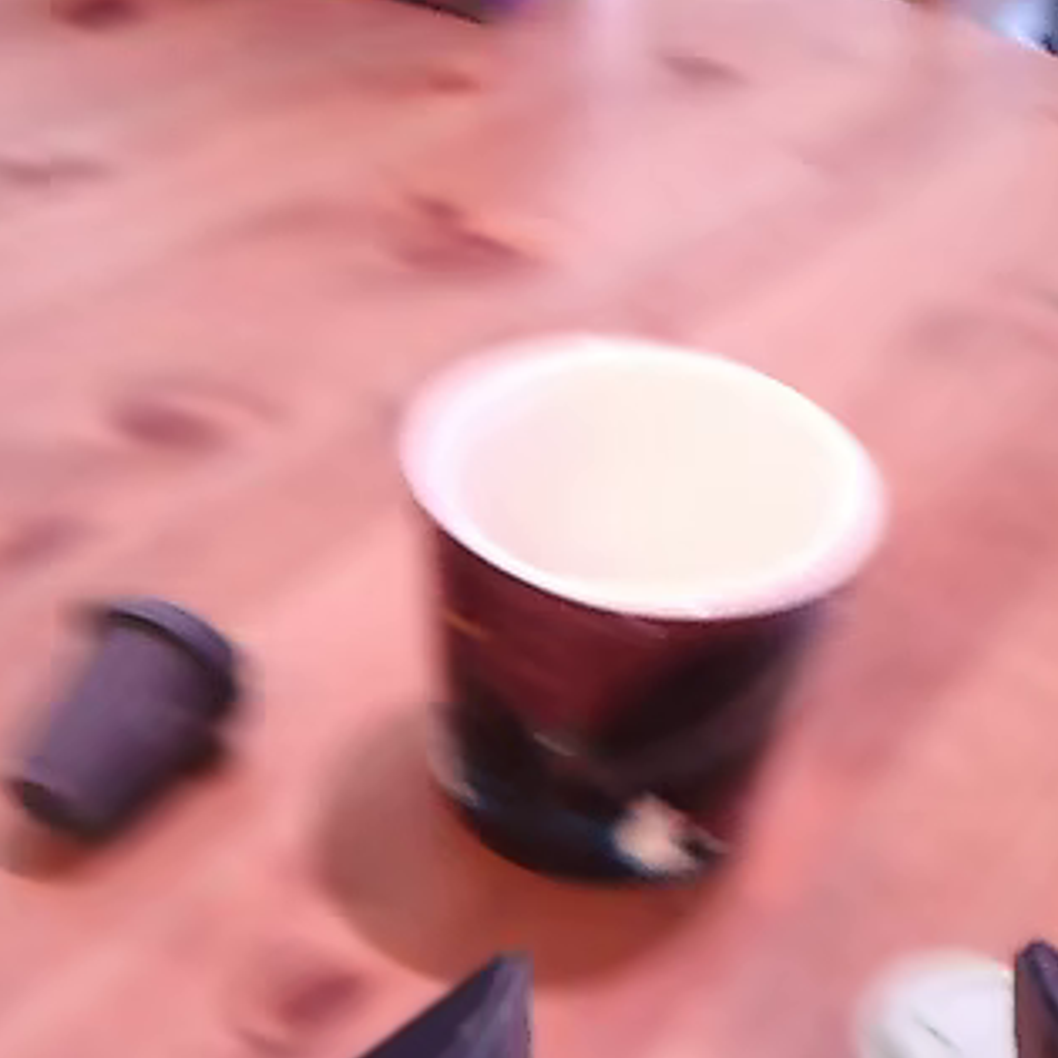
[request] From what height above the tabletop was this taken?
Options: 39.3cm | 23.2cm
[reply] 23.2cm
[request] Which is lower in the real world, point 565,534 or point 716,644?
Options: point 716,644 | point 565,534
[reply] point 565,534
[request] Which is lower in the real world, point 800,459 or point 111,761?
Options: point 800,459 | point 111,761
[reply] point 111,761
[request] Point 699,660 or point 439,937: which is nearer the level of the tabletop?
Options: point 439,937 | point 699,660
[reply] point 439,937
